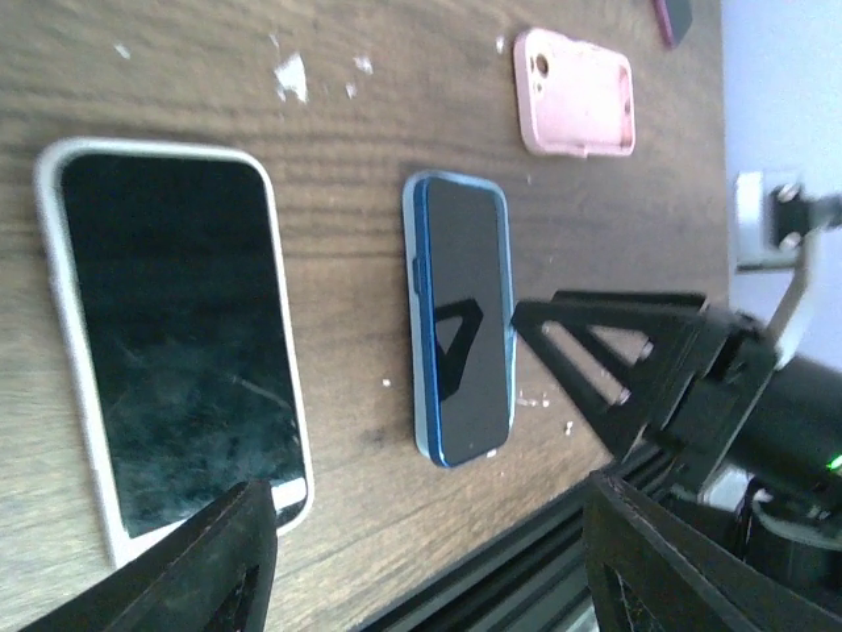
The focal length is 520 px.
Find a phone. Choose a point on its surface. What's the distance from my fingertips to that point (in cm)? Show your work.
Where the fingertips would meet: at (429, 508), depth ≈ 9.5 cm
Phone: at (162, 237), depth ≈ 17.5 cm
Ahead = object depth - fingertip depth = 17.5 - 9.5 = 8.0 cm
Right of the fingertips ≈ -9.1 cm
Down from the fingertips ≈ -6.3 cm
Straight-line distance = √(ahead² + right² + down²) = √(8.0² + (-9.1)² + (-6.3)²) = 13.7 cm
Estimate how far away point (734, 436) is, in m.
0.189
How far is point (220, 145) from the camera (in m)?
0.200
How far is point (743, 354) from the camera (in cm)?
18.5
